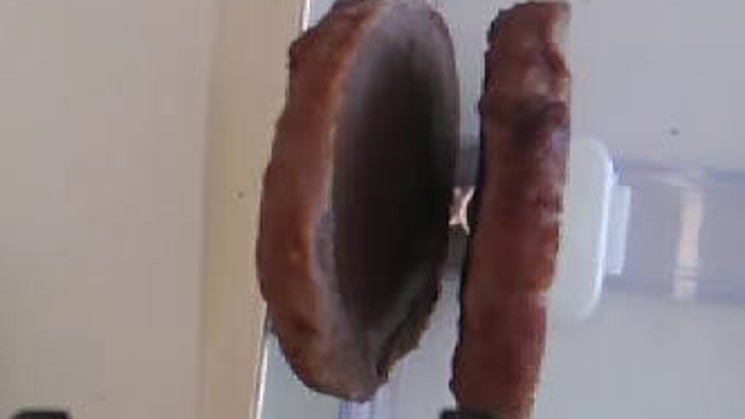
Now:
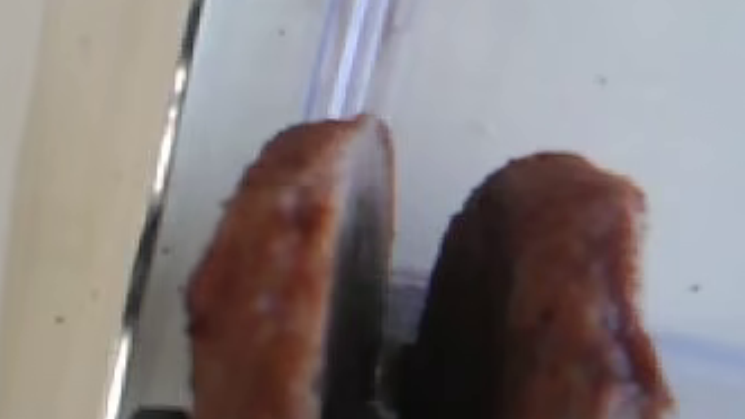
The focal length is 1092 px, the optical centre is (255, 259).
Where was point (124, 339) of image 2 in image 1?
hidden
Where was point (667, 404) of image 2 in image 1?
[566, 76]
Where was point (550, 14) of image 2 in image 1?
out of view
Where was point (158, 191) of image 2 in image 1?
hidden
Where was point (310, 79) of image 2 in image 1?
hidden
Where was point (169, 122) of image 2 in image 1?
hidden
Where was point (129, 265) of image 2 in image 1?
hidden
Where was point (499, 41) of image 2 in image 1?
out of view
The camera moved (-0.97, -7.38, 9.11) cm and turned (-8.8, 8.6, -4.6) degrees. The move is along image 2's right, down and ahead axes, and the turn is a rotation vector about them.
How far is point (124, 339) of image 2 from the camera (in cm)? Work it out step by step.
In image 1: hidden, so can't triangulate
Estimated depth ≈ 19.4 cm
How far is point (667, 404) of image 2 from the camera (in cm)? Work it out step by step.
In image 1: (566, 76)
Lens distortion: small
Without the rotation = (566, 76) rotated by (8.8, -8.6, 4.6) degrees = (423, -74)
Shift in y = -74 − 404 = -478 px
Pixels from centre = -74 − 259 = -333 px
Depth = (focal length × move down − pixels from centre × move ahead) / shift = (1092 × (-7.38) − (-333) × 9.11) / (-478) = (-8058.96 − (-3033.63)) / (-478) = -5025.33 / (-478) = 10.5 cm
